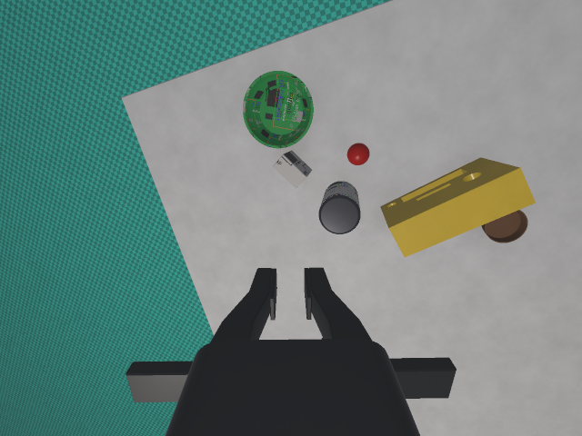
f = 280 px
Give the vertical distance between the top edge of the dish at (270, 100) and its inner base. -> 1 in
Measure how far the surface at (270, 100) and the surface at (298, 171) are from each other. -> 6 in
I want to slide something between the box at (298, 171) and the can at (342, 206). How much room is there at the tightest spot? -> 2 in
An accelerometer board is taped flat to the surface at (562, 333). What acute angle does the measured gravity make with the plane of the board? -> 90°
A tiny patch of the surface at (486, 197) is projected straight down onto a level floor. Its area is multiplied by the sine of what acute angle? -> 90°
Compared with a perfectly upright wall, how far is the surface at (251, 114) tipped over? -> 32°
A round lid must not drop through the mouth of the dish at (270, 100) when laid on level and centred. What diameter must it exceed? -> 5 in
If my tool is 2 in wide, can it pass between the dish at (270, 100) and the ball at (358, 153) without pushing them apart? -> yes
